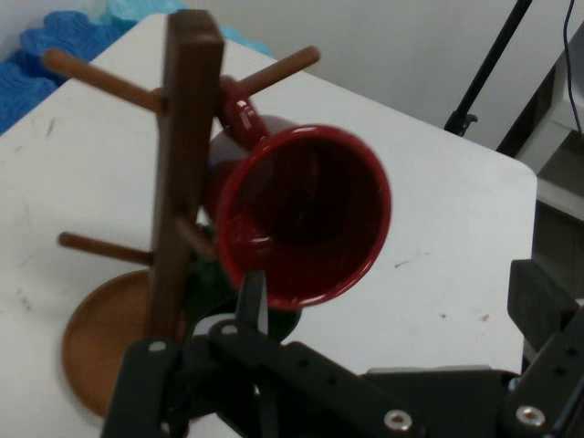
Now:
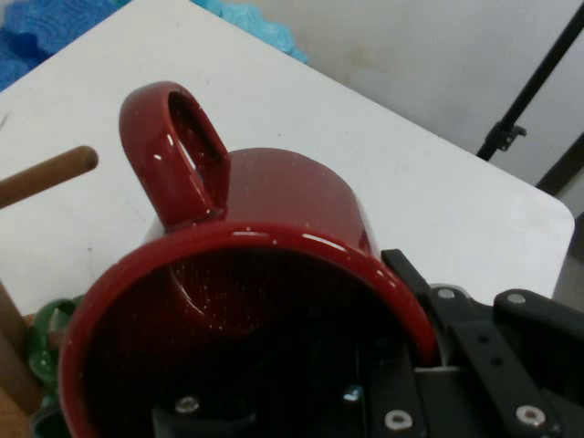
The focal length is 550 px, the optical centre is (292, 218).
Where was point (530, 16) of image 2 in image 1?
[461, 29]
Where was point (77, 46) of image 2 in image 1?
[100, 62]
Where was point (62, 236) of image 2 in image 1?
[130, 214]
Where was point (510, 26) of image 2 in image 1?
[445, 38]
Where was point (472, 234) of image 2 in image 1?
[460, 191]
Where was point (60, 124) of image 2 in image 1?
[103, 125]
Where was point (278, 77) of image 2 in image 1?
hidden
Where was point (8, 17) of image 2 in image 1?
[24, 43]
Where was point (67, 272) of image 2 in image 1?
[142, 242]
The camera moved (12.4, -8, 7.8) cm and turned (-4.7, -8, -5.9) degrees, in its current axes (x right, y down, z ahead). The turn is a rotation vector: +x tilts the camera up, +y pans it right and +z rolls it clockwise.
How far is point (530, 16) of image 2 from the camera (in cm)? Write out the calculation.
In image 1: (461, 29)
Lens distortion: small
With the camera's turn undone = (461, 29) rotated by (4.7, 8, 5.9) degrees = (580, -11)
Shift in x = 580 - 530 = 50 px
Pixels from centre = 580 - 292 = 288 px
Depth = (focal length * move right - pixels from centre * move ahead) / shift = (550 * 12.4 - 288 * 7.8) / 50 = (6820 - 2246.4) / 50 = 4573.6 / 50 = 91.5 cm
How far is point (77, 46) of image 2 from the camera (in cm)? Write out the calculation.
In image 1: (100, 62)
Lens distortion: small
With the camera's turn undone = (100, 62) rotated by (4.7, 8, 5.9) degrees = (197, 4)
Shift in x = 197 - 77 = 120 px
Pixels from centre = 197 - 292 = -95 px
Depth = (focal length * move right - pixels from centre * move ahead) / shift = (550 * 12.4 - (-95) * 7.8) / 120 = (6820 - (-741)) / 120 = 7561 / 120 = 63.0 cm
